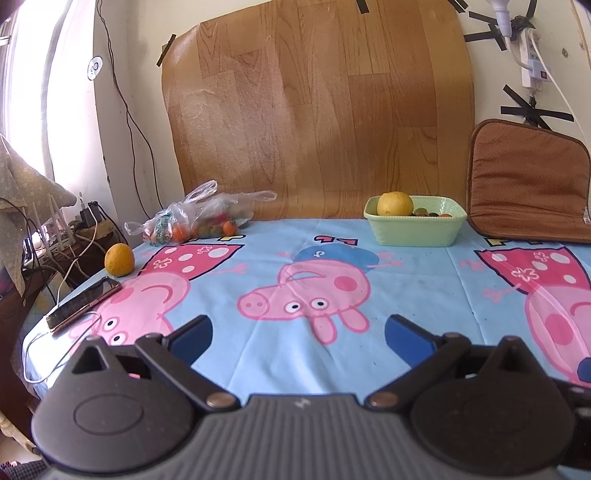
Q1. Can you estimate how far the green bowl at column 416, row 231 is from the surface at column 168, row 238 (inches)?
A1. 19.3 inches

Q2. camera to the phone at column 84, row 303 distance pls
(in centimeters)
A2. Estimated at 35.2 centimeters.

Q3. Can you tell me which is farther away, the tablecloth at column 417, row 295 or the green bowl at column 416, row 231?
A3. That would be the green bowl.

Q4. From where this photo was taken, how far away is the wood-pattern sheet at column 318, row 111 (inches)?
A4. The depth is 21.3 inches.

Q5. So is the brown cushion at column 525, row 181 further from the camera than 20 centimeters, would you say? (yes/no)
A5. Yes.

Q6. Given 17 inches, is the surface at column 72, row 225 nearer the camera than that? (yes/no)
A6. No.

